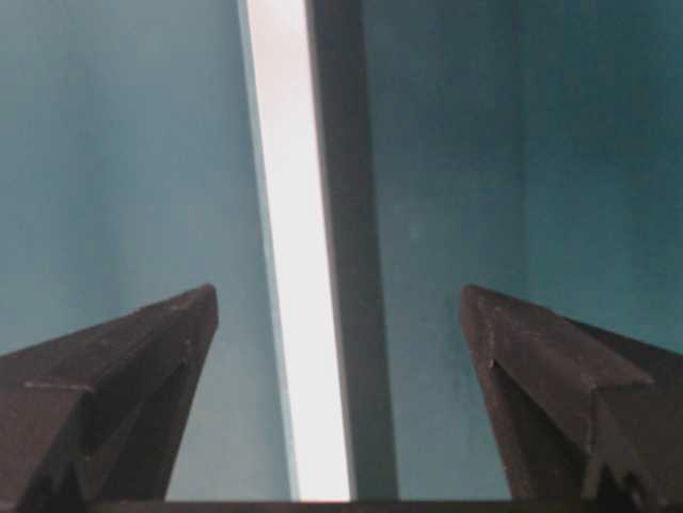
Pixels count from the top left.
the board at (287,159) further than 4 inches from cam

yes

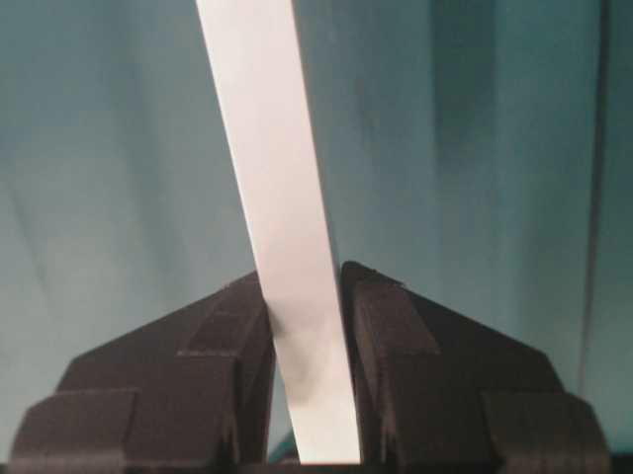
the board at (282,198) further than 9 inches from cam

no

